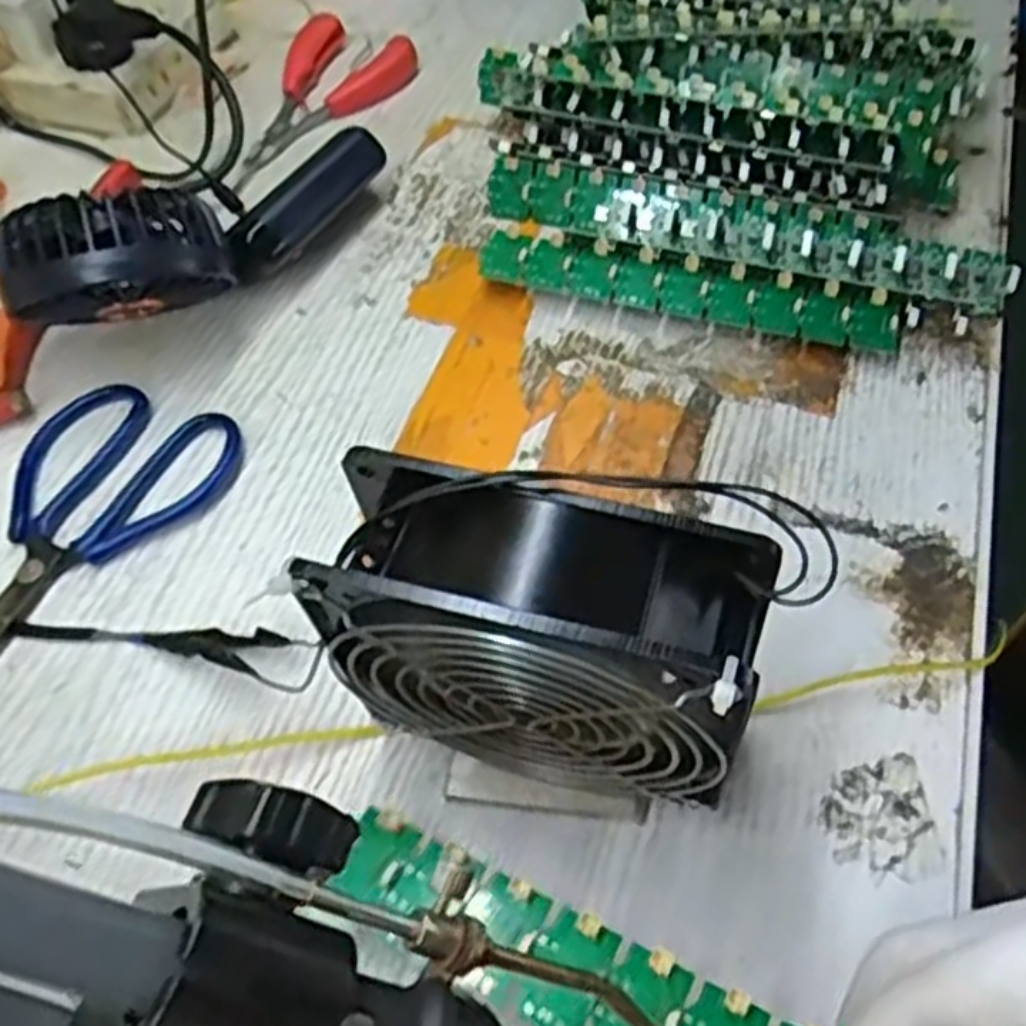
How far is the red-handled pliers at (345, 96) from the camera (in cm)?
55.0
